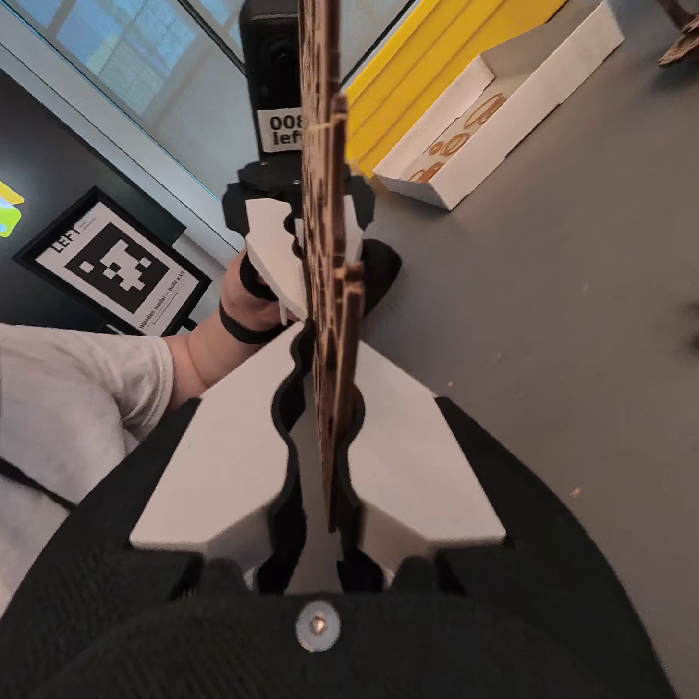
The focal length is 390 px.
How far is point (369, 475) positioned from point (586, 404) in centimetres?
11.9

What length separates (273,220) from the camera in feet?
0.685

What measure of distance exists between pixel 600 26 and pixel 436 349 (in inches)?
10.78

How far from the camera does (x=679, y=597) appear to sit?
107 millimetres

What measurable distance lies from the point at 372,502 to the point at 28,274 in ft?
5.643

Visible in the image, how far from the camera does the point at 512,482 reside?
2.98 inches

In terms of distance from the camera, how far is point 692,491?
12.0 cm

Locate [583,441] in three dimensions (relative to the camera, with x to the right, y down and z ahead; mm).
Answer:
(85, 35, 149)

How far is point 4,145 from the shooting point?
1.150m

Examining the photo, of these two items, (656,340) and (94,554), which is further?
(656,340)

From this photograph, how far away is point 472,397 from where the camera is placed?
0.652 ft

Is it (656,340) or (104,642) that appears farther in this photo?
(656,340)

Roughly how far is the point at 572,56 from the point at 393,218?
0.190m

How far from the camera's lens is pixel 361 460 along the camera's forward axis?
7.8 centimetres

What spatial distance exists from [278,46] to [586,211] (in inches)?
7.49

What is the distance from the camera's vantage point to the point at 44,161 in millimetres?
1191

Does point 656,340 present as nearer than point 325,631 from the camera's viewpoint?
No

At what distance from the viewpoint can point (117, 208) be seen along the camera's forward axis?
2.723 ft

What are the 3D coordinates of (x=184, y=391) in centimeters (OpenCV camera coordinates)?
(-20.2, 5.2, 45.3)

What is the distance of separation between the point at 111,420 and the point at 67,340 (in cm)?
10.4

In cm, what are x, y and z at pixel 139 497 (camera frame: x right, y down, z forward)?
(-3.9, 2.7, 6.8)
